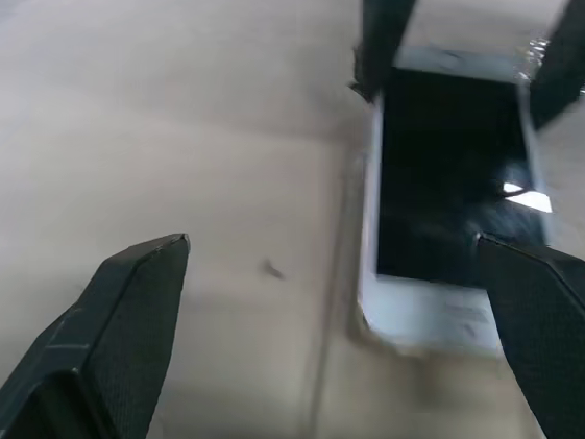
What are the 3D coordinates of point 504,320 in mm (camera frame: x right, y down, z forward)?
(45, 22, 86)

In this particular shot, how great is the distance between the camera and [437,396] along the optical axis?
9.8 cm

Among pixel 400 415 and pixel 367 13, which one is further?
pixel 367 13

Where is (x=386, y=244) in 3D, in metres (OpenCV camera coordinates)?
(0.026, 0.007, 0.114)

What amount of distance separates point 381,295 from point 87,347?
0.240 ft

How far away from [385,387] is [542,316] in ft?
0.142

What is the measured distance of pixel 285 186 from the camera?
143 mm

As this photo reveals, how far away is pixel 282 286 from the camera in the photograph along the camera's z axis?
0.119 m

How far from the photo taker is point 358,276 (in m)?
0.120

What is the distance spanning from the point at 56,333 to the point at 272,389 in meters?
0.057

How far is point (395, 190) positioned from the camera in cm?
12.3

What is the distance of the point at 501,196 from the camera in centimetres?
12.3

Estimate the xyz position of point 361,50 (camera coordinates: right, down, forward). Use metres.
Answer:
(0.023, -0.056, 0.137)

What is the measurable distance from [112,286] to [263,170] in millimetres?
86

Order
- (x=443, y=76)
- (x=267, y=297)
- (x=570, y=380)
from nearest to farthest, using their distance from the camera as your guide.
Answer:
1. (x=570, y=380)
2. (x=267, y=297)
3. (x=443, y=76)

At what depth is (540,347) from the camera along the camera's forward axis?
7.3 centimetres

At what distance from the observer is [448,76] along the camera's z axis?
5.76 inches

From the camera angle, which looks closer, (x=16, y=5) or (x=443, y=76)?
(x=443, y=76)

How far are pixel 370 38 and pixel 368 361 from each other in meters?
0.098

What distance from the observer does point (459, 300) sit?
0.347 ft

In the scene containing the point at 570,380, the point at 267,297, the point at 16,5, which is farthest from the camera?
the point at 16,5

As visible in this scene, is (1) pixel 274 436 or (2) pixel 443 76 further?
(2) pixel 443 76

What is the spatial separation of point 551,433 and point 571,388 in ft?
0.039
